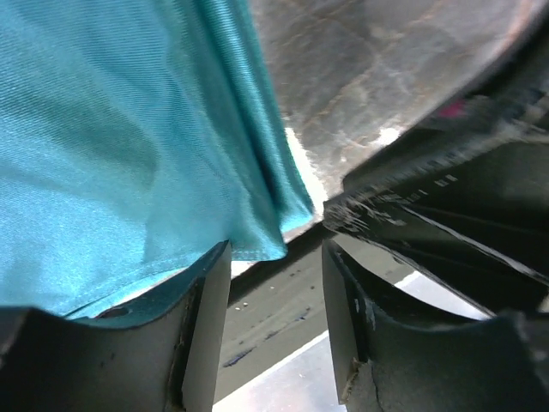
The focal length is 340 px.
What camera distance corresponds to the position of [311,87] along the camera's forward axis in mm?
139

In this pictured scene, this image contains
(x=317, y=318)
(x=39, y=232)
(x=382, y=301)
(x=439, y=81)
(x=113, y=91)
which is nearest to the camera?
(x=382, y=301)

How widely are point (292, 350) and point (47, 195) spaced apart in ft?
0.778

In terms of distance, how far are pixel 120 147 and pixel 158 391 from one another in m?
0.086

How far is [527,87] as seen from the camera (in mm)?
65

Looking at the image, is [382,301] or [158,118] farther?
[158,118]

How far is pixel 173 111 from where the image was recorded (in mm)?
113

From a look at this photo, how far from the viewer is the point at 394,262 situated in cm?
26.7

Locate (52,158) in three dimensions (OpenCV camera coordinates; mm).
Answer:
(-77, -17, 113)

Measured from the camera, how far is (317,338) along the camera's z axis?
30.2 cm

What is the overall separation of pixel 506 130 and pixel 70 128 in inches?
4.84

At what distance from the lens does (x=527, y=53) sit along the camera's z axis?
90mm

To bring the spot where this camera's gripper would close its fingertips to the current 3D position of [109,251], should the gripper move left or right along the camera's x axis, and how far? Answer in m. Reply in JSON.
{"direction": "left", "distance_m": 0.074}

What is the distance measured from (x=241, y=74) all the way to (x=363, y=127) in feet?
0.250

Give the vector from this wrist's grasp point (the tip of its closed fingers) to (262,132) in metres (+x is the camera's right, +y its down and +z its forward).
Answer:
(-0.005, -0.046, -0.024)

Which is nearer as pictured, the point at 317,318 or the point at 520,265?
the point at 520,265

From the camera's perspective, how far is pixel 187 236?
156 mm

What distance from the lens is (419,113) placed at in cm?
17.6

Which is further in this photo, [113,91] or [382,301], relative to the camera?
[113,91]

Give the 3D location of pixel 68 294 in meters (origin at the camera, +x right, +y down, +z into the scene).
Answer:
(-0.098, 0.041, 0.154)

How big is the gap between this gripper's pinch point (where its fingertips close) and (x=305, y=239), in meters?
0.061

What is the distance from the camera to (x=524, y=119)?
65 millimetres

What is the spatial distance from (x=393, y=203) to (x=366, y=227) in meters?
0.019

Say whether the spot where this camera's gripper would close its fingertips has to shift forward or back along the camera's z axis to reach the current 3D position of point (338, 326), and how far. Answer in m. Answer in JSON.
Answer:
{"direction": "back", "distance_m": 0.037}

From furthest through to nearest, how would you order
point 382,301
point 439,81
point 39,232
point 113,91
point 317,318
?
point 317,318 > point 439,81 > point 39,232 > point 113,91 > point 382,301

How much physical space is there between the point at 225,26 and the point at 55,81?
5.4cm

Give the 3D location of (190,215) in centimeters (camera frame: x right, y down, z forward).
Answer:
(-3.9, 0.3, 14.7)
